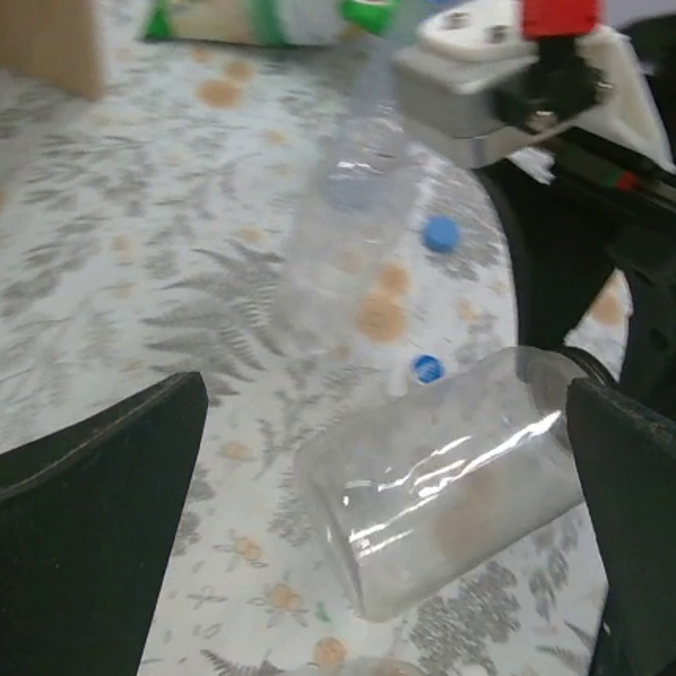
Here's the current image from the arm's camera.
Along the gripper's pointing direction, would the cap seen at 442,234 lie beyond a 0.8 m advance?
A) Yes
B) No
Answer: B) No
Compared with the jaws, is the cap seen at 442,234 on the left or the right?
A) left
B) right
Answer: B) right
